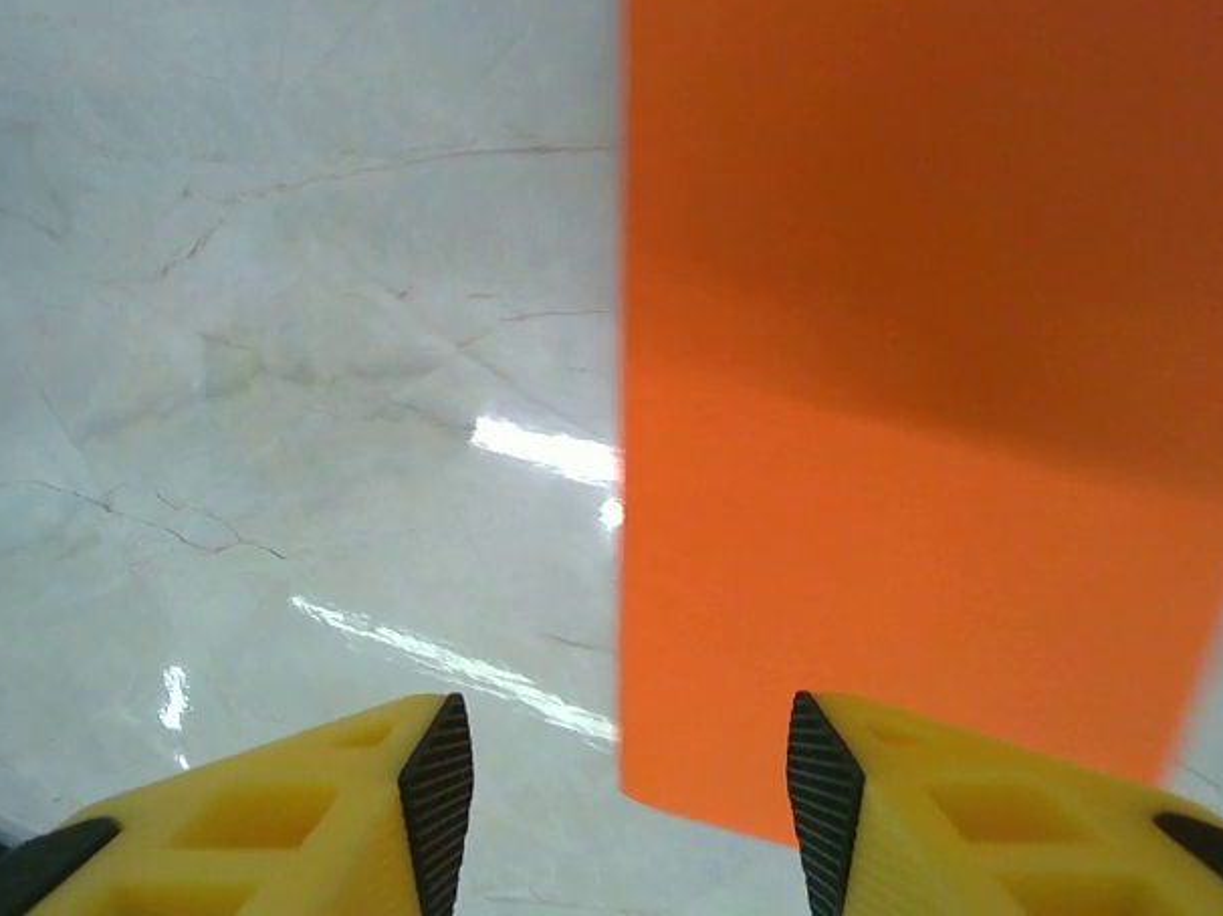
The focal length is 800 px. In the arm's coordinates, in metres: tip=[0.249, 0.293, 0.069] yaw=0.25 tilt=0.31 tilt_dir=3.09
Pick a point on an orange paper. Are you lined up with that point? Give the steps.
Orange paper: pixel (951, 190)
Where the gripper would land: (720, 512)
Error right in the picture ≈ 0.033 m
Error up in the picture ≈ 0.058 m
Picture right, in the arm's axes = (cos(yaw), sin(yaw)) = (cos(0.25), sin(0.25)) = (0.969, 0.247)
Picture up, in the arm's axes = (-sin(yaw), cos(yaw)) = (-0.247, 0.969)
Move = error right * picture right + error up * picture up = 0.033 * (0.969, 0.247) + 0.058 * (-0.247, 0.969) = (0.018, 0.064) m
Goal = tip + move = (0.249, 0.293) + (0.018, 0.064) = (0.267, 0.357) m
Length of the move = sqrt(0.018^2 + 0.064^2) = 0.066 m
Lined up (within 0.02 m)? 0.066 >= 0.02, so no
